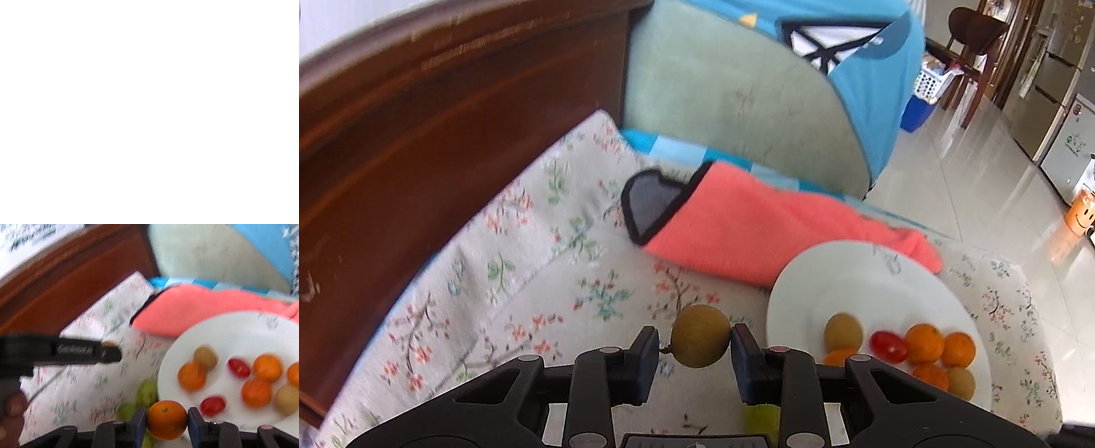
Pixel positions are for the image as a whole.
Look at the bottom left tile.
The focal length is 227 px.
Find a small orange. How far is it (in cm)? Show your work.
Pixel: (167, 419)
Edge pixels: (167, 400), (167, 440)
Apparent span = 440 - 400 = 40 px
Actual span: about 2.4 cm
Depth = focal length * actual span / apparent span = 227 * 2.4 / 40 = 13.6 cm
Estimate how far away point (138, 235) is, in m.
0.453
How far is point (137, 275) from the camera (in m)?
0.469
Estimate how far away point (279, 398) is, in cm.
19.5
